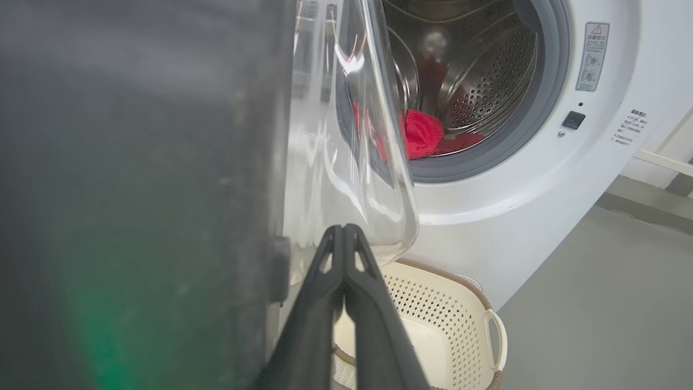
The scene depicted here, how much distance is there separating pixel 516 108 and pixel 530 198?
0.146 meters

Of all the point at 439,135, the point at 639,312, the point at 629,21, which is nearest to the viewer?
the point at 629,21

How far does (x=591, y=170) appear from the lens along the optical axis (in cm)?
43.2

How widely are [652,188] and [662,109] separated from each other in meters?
1.474

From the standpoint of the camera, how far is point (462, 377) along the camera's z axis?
1.720 ft

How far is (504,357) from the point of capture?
0.452 meters

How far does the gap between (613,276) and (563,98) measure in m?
0.840

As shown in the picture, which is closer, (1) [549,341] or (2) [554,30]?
(2) [554,30]

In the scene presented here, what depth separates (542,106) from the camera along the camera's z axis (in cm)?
42.0

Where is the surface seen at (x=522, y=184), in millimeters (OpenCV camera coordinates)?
(290, -16, 487)

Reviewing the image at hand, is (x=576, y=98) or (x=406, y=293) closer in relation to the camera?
(x=576, y=98)

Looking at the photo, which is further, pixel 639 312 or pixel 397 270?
pixel 639 312

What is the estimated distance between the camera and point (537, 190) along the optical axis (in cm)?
47.5

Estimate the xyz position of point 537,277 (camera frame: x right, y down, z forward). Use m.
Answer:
(0.552, 0.241, 0.840)

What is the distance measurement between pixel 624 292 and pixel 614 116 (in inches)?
30.82

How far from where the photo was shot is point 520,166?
474 millimetres

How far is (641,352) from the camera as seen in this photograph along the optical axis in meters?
0.693

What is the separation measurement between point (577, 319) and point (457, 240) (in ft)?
1.618

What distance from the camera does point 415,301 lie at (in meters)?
0.638

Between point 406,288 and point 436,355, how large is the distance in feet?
0.479

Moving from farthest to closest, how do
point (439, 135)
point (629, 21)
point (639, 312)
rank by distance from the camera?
point (639, 312), point (439, 135), point (629, 21)

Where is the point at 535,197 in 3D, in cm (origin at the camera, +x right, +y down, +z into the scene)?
(30.6, 0.5, 47.6)

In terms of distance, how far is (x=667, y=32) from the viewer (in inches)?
12.91
